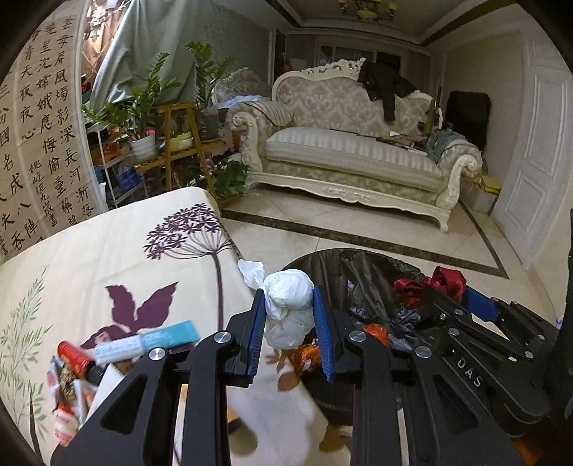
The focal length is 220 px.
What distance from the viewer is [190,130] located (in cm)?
103.1

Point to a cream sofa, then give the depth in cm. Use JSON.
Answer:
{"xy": [351, 158], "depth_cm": 129.8}

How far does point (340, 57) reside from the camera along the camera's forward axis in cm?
368.2

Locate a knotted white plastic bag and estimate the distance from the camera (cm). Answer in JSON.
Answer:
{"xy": [288, 303], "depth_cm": 11.0}

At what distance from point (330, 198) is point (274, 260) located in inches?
30.12

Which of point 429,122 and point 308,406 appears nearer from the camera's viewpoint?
point 308,406

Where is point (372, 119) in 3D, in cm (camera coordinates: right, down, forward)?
(73.2, -106.0, 160.9)

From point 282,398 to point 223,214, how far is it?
1415 mm

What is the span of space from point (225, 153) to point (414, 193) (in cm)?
209.0

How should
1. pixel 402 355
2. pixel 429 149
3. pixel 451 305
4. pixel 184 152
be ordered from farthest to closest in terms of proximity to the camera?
pixel 429 149 → pixel 184 152 → pixel 451 305 → pixel 402 355

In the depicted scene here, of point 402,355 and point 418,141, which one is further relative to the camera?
point 418,141

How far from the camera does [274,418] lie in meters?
0.112

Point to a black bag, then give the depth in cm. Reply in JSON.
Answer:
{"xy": [344, 272], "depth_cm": 35.9}

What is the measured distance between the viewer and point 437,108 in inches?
52.99

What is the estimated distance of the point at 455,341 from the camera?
0.076m

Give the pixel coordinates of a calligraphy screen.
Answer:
(39,143)

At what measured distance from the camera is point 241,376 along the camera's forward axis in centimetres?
6.1

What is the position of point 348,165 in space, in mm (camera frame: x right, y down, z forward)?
(386, -491, 1326)

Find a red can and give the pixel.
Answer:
[73, 357]

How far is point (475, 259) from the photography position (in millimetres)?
1161

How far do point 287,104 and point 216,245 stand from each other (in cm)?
197.8

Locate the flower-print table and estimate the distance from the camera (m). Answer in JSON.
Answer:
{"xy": [107, 258], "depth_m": 0.218}

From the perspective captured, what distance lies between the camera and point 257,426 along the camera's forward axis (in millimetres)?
106
